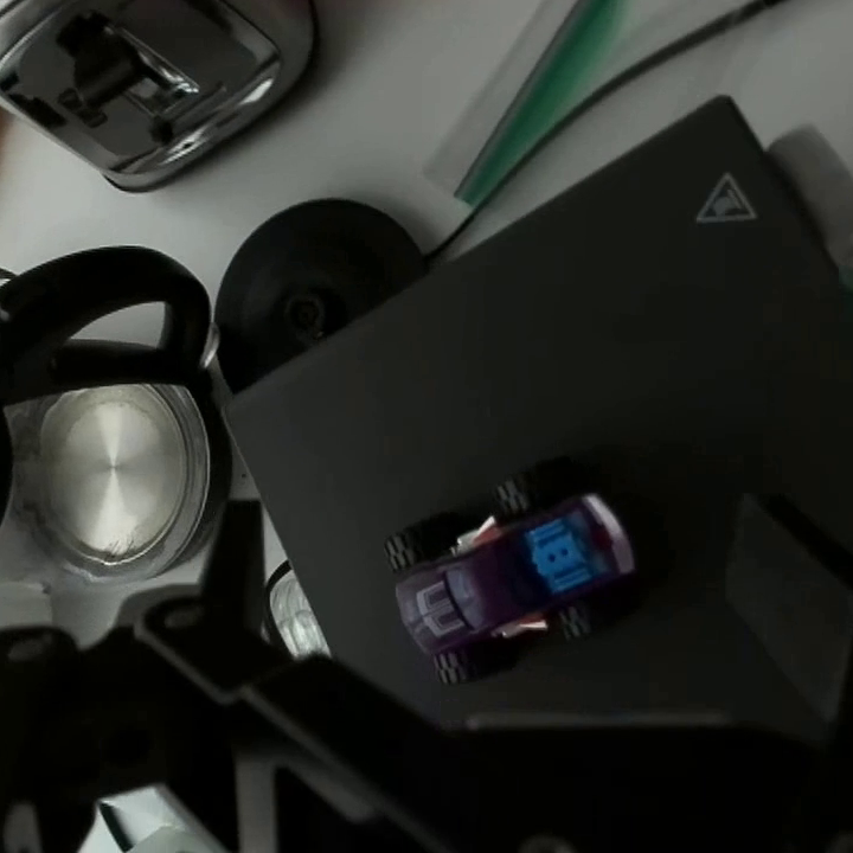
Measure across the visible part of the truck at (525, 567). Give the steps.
True size ≈ 6.8 cm
Opposite edges: (404, 624), (621, 523)
Apparent size = √((621 − 404)² + (624 − 523)²) = 239 px
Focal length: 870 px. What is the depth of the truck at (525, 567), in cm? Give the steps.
Depth = focal length × true size / apparent size = 870 × 6.8 / 239 = 24.8 cm
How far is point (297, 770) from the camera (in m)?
0.088
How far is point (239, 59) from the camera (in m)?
0.490
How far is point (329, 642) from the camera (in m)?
0.309
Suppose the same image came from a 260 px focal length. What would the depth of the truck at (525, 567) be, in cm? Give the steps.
Depth = focal length × true size / apparent size = 260 × 6.8 / 239 = 7.4 cm
